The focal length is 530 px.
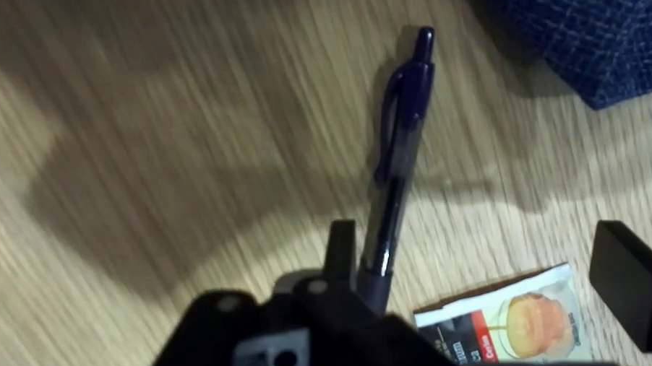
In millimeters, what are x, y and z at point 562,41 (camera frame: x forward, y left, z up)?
(148, -68, 41)

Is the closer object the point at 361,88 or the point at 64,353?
the point at 361,88

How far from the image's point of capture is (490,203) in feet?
0.63

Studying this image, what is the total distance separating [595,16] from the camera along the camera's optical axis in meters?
0.14

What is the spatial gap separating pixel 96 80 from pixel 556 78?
0.15 meters

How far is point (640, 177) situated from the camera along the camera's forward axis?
0.610 feet

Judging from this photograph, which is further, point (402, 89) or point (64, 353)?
point (64, 353)

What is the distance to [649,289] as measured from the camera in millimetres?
124

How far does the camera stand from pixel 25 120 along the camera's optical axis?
188 millimetres

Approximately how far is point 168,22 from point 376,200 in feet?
0.30

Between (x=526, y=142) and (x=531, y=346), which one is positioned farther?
(x=531, y=346)

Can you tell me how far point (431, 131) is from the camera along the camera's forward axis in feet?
0.60

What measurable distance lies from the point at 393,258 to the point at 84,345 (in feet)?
0.42

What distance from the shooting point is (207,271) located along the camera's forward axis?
0.21 meters

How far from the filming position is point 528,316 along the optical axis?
0.672 ft

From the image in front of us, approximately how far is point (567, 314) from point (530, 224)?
0.138 ft

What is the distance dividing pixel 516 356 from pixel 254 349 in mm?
142

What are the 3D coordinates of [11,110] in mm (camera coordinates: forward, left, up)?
(187, 104, 24)

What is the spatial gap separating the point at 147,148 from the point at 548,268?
0.16 meters

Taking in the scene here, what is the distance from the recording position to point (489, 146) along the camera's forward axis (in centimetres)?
18.4

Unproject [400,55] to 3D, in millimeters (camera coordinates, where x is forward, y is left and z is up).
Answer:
(174, -25, 42)
